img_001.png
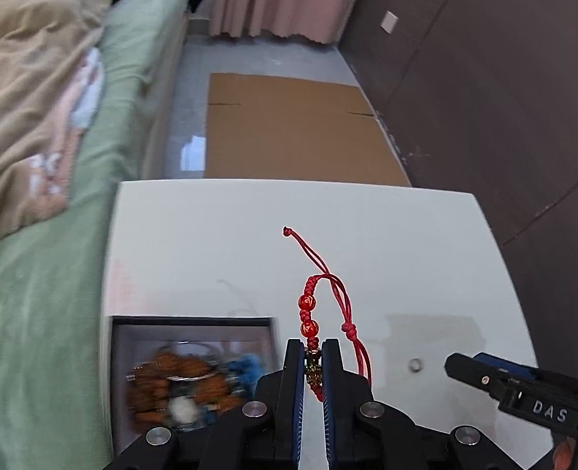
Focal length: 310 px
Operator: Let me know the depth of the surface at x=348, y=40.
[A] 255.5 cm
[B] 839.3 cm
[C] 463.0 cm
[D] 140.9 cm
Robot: D
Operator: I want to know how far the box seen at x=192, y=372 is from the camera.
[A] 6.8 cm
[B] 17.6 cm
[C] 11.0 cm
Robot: B
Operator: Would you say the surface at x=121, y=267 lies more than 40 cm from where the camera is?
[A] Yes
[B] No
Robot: B
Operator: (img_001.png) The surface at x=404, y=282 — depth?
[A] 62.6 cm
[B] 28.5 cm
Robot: B
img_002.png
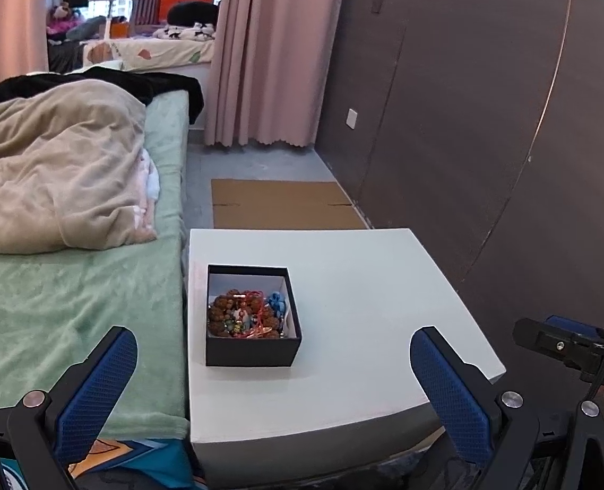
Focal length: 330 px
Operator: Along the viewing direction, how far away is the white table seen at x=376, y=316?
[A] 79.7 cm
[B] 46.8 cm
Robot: B
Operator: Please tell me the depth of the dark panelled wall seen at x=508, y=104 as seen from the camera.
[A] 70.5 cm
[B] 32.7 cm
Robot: A
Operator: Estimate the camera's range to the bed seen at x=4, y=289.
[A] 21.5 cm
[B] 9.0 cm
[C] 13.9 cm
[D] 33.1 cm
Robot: D
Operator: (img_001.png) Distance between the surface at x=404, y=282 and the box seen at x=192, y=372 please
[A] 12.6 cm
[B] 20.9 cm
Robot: B
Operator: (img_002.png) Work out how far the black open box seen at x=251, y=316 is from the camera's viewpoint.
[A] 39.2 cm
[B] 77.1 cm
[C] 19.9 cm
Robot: A
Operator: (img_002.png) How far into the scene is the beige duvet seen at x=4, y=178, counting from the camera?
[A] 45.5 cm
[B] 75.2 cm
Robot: A
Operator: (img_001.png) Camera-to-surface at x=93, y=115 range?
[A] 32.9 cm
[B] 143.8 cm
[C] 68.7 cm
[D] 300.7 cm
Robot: A
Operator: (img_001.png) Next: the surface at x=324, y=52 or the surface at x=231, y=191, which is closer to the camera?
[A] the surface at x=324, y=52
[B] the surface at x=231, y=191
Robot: B
